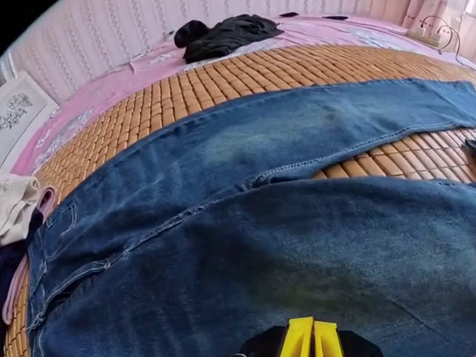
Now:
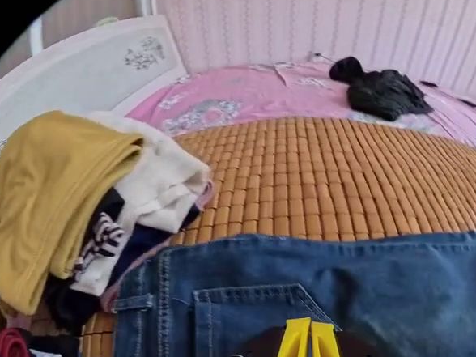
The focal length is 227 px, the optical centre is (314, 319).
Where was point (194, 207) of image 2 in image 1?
[36, 212]
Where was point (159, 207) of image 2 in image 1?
[11, 225]
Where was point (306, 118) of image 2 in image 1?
[138, 92]
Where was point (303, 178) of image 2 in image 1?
[120, 141]
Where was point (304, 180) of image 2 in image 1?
[120, 142]
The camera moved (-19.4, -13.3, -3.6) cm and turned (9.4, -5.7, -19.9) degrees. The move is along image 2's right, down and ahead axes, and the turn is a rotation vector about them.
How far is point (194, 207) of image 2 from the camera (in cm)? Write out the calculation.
Same point in image 1: (36, 212)
Lens distortion: too large to triangulate
Depth: about 29.3 cm
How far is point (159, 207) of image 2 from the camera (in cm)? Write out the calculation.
Same point in image 1: (11, 225)
Lens distortion: too large to triangulate
Depth: about 24.3 cm
